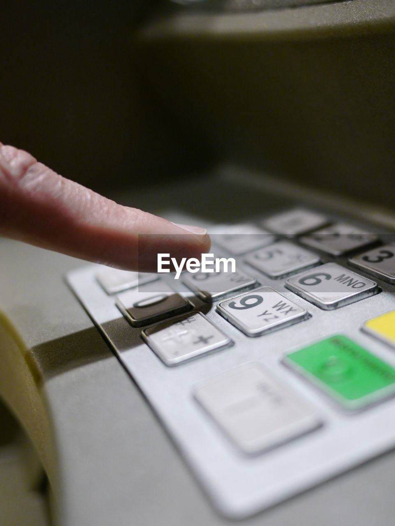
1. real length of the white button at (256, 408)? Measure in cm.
2.5 centimeters
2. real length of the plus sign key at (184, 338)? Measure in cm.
1.9 centimeters
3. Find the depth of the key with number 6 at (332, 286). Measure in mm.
182 millimeters
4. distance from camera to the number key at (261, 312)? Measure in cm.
17.5 centimeters
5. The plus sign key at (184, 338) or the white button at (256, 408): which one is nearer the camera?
The white button
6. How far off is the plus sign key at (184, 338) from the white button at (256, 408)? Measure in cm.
3.1 centimeters
